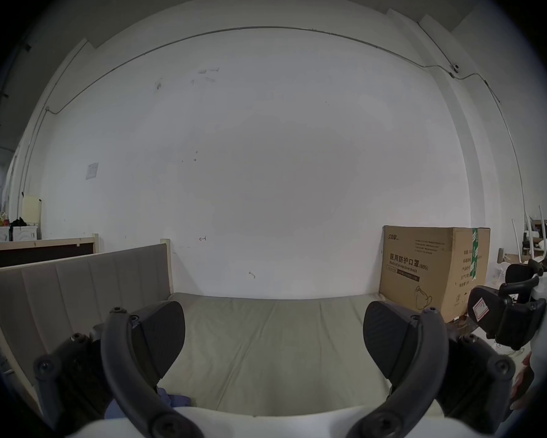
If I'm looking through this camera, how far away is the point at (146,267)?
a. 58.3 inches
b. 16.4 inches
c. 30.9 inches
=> c.
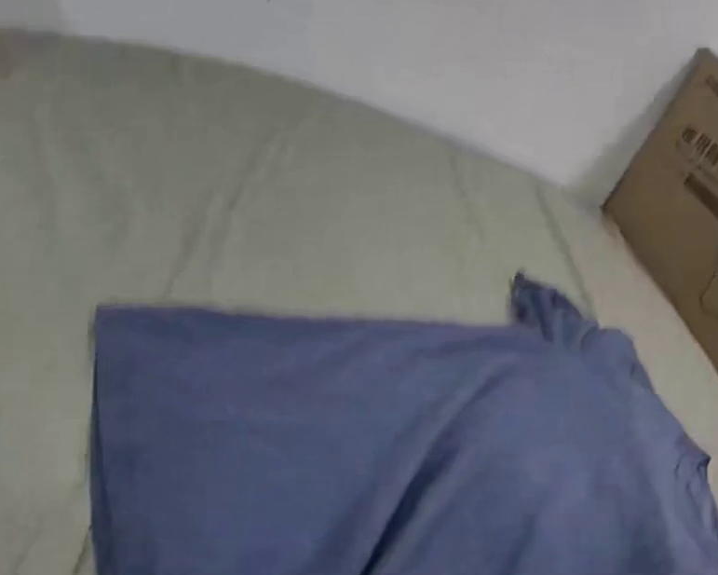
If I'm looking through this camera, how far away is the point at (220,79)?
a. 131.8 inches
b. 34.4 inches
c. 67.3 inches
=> b.
